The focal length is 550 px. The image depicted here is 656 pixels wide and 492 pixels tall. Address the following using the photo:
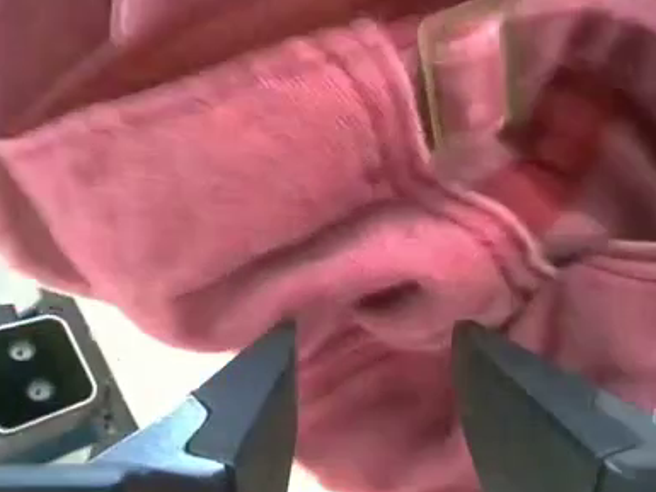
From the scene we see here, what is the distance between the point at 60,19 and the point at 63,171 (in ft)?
0.11

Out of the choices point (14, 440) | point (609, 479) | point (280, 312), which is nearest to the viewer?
point (609, 479)

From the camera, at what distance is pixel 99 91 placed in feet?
0.35

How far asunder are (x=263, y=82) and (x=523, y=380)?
0.217 feet

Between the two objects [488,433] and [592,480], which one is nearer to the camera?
[592,480]

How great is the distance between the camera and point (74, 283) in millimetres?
113

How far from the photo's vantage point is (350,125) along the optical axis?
0.10m

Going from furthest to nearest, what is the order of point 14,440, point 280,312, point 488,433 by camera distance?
point 14,440, point 280,312, point 488,433

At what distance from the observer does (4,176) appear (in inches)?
4.12

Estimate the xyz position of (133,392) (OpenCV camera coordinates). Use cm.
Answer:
(-8.3, 6.3, 23.6)

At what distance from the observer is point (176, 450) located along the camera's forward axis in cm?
6.1

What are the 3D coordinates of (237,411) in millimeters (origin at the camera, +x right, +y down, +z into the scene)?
(-11, 21, 70)

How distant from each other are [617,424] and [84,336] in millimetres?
229

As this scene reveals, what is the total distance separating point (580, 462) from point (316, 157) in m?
0.07

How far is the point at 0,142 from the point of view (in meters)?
0.10

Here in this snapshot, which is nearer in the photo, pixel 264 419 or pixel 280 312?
pixel 264 419

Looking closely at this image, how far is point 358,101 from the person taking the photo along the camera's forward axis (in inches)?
4.07

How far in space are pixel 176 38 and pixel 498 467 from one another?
95mm

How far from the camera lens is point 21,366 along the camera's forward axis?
21.8cm

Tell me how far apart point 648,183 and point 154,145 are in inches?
3.96

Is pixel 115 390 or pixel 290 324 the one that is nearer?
pixel 290 324

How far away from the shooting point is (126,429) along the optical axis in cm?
23.8

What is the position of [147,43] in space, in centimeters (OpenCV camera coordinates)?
(-3.4, -3.9, 10.7)
